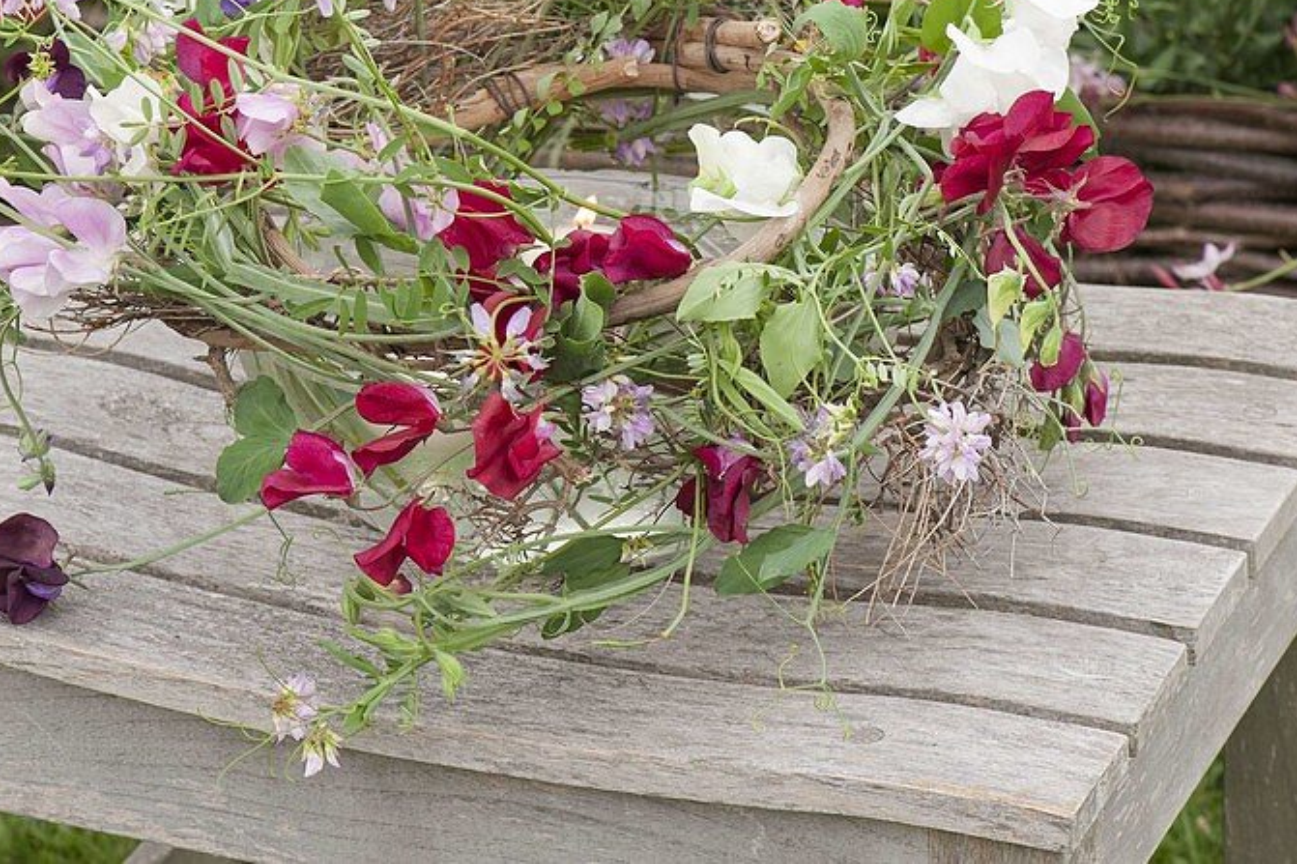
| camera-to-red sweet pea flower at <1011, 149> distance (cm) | 113 |
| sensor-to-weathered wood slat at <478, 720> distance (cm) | 120 |
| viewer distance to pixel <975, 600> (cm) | 125 |
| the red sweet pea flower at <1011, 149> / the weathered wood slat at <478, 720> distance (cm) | 25 |
